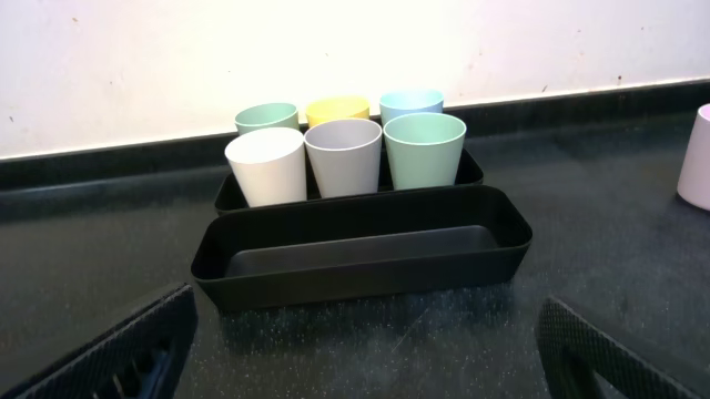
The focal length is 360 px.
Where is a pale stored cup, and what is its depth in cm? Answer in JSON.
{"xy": [356, 134], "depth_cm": 38.3}
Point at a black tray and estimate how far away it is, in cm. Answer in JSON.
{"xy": [419, 239], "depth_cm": 34.8}
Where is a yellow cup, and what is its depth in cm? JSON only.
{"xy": [344, 106], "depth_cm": 45.7}
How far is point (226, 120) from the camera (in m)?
0.52
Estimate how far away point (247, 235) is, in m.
0.35
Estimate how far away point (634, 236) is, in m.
0.32
